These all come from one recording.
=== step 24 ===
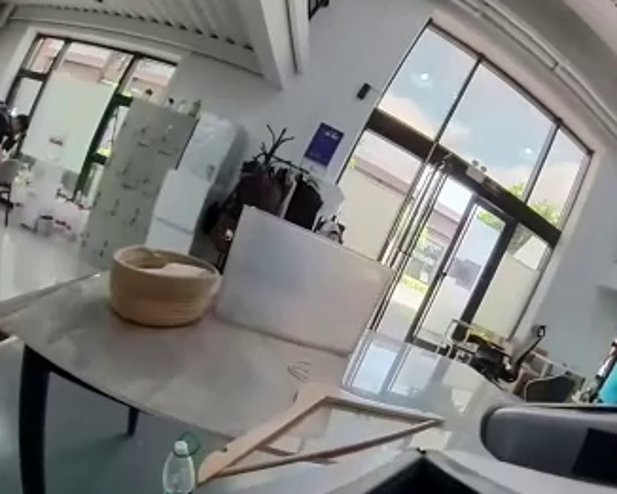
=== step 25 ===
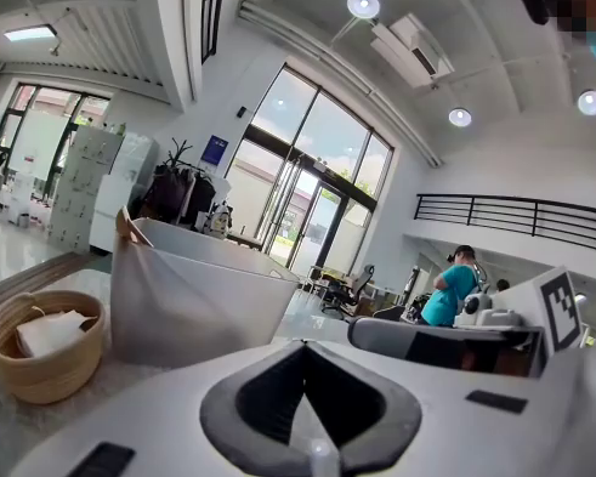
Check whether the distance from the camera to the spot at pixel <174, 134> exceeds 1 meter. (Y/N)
Y
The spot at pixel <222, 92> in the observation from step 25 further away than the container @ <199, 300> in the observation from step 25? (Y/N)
Y
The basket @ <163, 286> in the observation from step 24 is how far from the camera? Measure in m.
Around 0.47 meters.
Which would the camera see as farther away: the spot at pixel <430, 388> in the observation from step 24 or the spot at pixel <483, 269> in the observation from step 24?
Probably the spot at pixel <483, 269> in the observation from step 24.
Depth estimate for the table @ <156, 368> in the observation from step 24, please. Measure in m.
0.38 meters.
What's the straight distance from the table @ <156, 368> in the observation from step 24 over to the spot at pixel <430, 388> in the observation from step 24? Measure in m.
~0.59 meters
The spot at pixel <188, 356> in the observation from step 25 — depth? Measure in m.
Somewhere near 0.29 meters.
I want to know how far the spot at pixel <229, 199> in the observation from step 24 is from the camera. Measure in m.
About 3.15 meters.
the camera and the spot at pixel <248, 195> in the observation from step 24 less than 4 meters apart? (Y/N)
Y
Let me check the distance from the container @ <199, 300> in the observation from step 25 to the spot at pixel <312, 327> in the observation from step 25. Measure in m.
The distance is about 0.58 meters.
